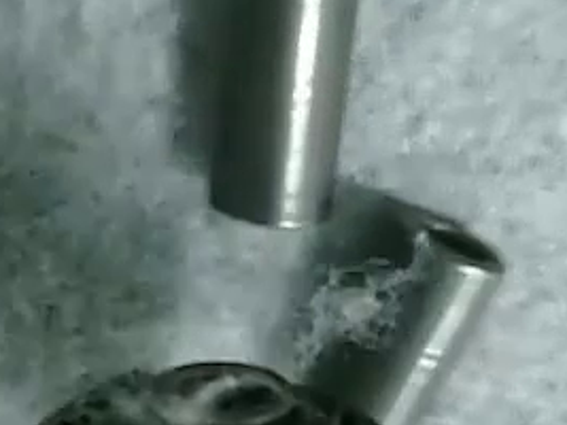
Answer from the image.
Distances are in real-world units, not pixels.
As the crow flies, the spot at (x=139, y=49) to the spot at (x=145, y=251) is 3.0 centimetres.
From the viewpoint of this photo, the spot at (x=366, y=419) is 11.6 centimetres away.
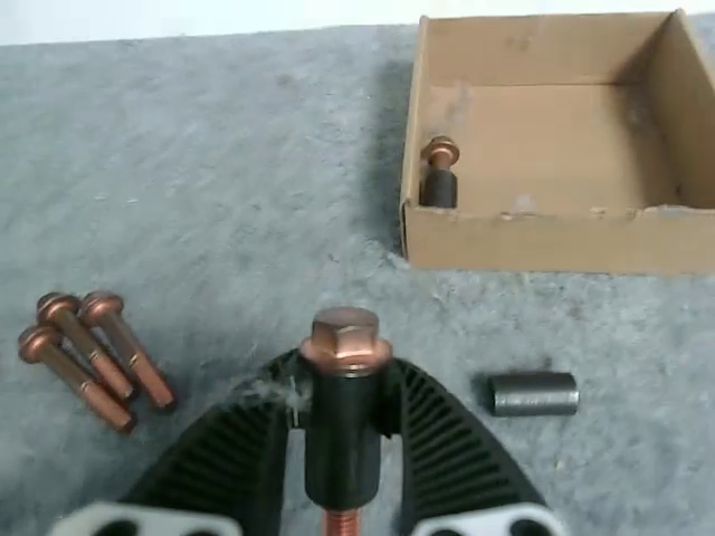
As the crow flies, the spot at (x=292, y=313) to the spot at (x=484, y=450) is 18.1 centimetres.
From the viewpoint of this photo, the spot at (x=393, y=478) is 19.9 centimetres away.
